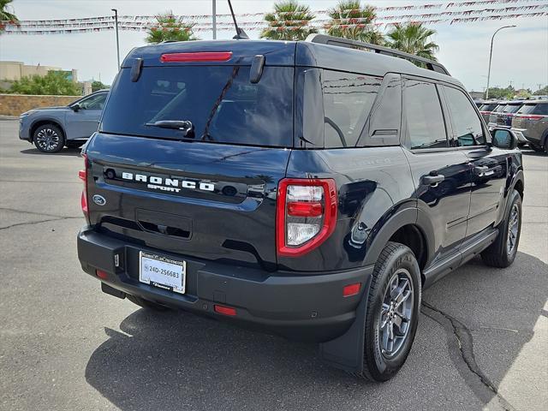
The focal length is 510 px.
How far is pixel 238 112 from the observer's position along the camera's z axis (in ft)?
8.68

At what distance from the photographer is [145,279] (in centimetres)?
284

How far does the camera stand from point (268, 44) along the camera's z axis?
268 centimetres

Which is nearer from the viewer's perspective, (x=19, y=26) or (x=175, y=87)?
(x=175, y=87)

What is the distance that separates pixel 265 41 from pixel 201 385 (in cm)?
195

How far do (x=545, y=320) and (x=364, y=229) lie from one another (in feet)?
7.27

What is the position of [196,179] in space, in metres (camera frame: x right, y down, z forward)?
(-0.40, -0.13, 2.59)

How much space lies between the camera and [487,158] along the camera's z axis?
4227 millimetres

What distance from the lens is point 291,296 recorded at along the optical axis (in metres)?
2.43

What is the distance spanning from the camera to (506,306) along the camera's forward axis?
417 centimetres

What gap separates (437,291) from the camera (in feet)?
14.8

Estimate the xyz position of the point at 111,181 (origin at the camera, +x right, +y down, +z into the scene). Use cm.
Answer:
(-94, -14, 295)

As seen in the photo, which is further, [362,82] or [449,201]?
[449,201]

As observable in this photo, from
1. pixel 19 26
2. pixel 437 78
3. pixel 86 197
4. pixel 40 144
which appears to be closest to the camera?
pixel 86 197

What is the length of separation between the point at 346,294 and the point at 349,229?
0.34 m

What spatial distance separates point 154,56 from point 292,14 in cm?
2333

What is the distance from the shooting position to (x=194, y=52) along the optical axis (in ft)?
9.46

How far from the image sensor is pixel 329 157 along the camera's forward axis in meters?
2.48

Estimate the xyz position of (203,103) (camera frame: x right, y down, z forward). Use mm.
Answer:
(-387, -560, 2773)

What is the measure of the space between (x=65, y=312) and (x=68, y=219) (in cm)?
301

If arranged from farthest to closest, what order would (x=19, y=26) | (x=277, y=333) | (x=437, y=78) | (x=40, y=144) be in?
(x=19, y=26) > (x=40, y=144) > (x=437, y=78) > (x=277, y=333)

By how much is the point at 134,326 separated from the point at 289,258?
1.69 m

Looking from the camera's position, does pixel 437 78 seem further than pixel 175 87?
Yes
